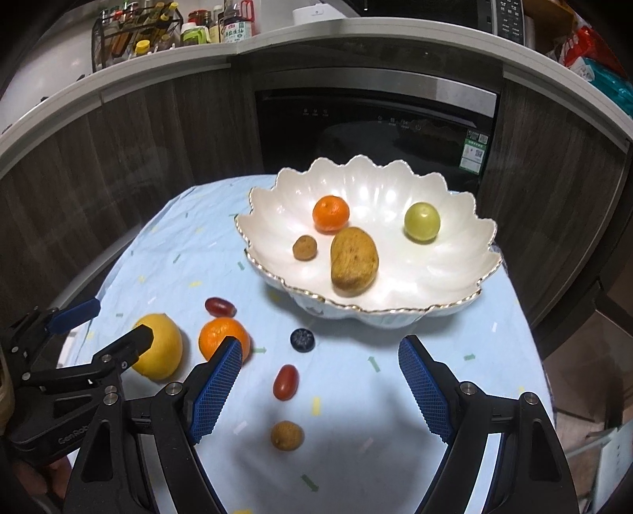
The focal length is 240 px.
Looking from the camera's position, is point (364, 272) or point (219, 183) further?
point (219, 183)

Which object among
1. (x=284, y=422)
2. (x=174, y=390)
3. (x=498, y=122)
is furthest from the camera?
(x=498, y=122)

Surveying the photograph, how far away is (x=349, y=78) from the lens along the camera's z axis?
0.389 meters

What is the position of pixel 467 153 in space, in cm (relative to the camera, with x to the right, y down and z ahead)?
(28.5, -23.1, 36.8)

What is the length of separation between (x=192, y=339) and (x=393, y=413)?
7.66 inches

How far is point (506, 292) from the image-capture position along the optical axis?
226 millimetres

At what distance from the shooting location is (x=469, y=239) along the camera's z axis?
24.6cm

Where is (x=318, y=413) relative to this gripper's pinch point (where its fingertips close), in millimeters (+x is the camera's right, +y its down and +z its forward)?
(-2, 72, 36)

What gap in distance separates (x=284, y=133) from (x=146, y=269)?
0.497 metres

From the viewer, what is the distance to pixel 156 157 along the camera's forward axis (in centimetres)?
42.7

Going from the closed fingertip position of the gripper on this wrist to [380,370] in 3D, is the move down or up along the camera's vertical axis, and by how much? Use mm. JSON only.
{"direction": "down", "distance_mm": 46}

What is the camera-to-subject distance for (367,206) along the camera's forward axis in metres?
0.340

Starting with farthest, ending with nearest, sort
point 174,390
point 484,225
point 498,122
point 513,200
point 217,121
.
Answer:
point 217,121, point 513,200, point 498,122, point 484,225, point 174,390

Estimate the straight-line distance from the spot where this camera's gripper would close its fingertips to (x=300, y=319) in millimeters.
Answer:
103

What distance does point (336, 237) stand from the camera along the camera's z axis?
0.251m

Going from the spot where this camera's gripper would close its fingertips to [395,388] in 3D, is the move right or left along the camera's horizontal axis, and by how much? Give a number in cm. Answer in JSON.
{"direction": "right", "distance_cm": 6.1}

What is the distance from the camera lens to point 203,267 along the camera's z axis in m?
0.278

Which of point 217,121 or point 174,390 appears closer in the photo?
point 174,390

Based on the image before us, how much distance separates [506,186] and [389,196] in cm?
27.6

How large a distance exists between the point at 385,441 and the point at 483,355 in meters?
0.121

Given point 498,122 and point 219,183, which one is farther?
point 219,183

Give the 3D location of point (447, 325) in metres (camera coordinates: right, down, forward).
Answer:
(0.125, 0.052, 0.211)

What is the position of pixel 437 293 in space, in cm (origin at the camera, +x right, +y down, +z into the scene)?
(11.7, 2.1, 22.1)

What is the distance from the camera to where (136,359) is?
114 millimetres

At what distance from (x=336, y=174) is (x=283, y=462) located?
353 mm

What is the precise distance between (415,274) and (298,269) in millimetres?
129

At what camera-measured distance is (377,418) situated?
0.159 meters
